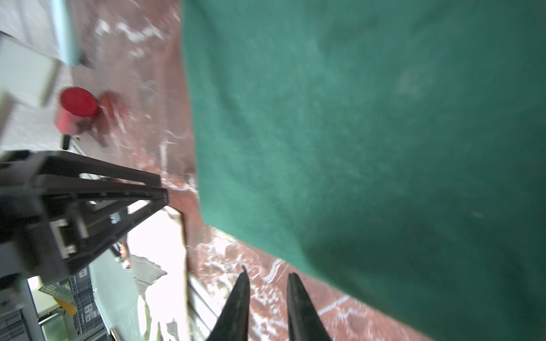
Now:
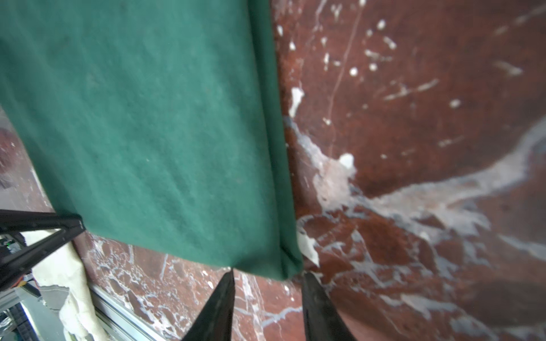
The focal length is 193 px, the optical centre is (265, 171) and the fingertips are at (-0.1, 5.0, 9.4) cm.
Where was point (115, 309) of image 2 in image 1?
[208, 307]
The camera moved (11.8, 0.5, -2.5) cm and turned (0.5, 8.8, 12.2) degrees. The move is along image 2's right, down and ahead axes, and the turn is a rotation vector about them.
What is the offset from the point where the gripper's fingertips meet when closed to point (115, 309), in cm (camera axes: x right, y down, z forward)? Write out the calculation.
Match in image 1: (208, 307)
Lens distortion: small
Without the rotation = (208, 307) rotated by (-0.5, -8.8, -12.2) degrees = (207, 329)
Parallax in x = 207 - 115 = 92 px
Pixels from centre = 207 - 265 = -58 px
Depth = (focal length * move right - pixels from centre * move ahead) / parallax = (193 * 11.8 - (-58) * (-2.5)) / 92 = (2277.4 - 145) / 92 = 2132.4 / 92 = 23.2 cm
Right of the camera ≈ -18.2 cm
Down from the camera ≈ 15.7 cm
From the fingertips = (right, down, depth) - fingertips = (-18.2, 15.7, 23.2) - (-0.1, 5.0, 9.4) = (-18.1, 10.7, 13.8) cm
Between the fingers? no
